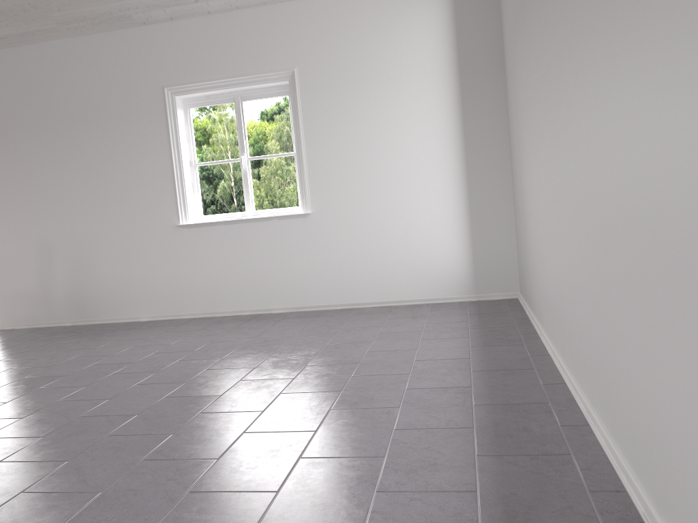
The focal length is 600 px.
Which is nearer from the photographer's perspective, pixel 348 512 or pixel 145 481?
pixel 348 512

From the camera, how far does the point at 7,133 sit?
5.70 metres

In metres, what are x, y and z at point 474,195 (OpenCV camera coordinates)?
(1.03, -0.55, 4.97)

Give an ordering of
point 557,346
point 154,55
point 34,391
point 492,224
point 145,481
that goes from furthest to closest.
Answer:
point 154,55 → point 492,224 → point 34,391 → point 557,346 → point 145,481

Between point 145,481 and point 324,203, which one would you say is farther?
point 324,203

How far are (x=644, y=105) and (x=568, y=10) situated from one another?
924 millimetres

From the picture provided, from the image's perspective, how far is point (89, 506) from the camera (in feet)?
6.24

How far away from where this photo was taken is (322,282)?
5285 millimetres

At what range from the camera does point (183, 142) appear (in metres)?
5.48

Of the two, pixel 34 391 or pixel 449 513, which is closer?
pixel 449 513

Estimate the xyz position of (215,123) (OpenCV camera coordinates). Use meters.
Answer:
(-1.22, -1.26, 5.54)

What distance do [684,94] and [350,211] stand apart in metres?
4.13

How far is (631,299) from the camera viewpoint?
5.12 feet

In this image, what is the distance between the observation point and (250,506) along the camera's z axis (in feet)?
5.91

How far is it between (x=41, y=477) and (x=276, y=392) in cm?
109

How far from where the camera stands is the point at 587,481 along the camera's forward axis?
1764 mm

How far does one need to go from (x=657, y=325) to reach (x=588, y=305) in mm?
790

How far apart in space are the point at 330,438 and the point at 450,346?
1448 mm

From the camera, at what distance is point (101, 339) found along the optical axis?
486 cm

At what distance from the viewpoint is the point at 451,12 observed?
486 cm

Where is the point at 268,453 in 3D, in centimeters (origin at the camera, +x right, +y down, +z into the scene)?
(-29, 70, 219)

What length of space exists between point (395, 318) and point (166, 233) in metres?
2.31

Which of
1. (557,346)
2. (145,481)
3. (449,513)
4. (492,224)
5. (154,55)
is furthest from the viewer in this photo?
(154,55)
